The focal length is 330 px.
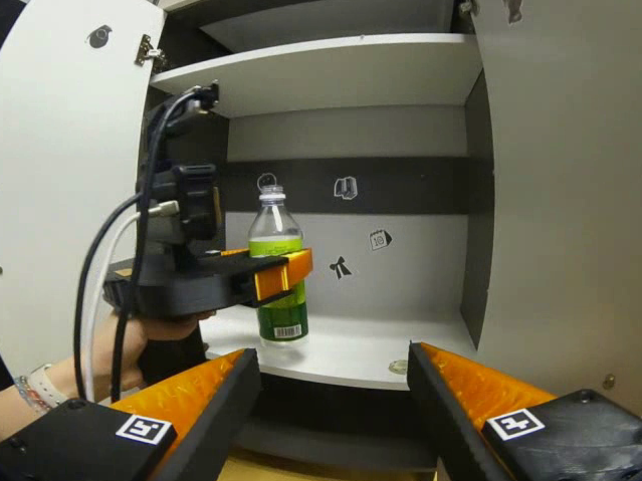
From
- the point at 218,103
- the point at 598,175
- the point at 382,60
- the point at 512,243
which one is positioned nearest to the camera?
the point at 598,175

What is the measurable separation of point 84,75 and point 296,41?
18.00 inches

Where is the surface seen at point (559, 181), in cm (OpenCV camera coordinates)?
(14.4, -3.6, 15.1)

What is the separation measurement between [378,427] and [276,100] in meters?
0.70

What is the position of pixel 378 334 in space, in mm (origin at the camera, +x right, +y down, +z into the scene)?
(87, 167, 470)

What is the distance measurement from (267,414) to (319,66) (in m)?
0.67

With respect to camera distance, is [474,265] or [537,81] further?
[474,265]

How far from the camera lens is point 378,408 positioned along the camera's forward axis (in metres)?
0.54

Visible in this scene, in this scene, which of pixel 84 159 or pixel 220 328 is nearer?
pixel 84 159

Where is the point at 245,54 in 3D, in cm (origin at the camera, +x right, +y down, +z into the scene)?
(-10.3, -27.6, 35.0)

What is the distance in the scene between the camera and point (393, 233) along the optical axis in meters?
0.55

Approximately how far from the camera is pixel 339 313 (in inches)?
22.14

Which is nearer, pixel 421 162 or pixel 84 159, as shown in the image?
pixel 84 159

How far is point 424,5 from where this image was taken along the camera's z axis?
38.4cm

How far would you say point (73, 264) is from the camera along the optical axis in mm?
308

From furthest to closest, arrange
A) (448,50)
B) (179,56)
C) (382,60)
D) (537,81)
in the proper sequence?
(179,56) → (382,60) → (448,50) → (537,81)

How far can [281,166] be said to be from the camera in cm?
59.5

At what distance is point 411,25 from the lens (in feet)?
1.53

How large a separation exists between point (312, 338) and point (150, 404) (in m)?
0.39

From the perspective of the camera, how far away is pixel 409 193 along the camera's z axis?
0.53 metres

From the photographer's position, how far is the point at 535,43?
13.7cm

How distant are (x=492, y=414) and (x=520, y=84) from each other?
0.25 m

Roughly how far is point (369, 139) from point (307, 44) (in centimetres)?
25.0
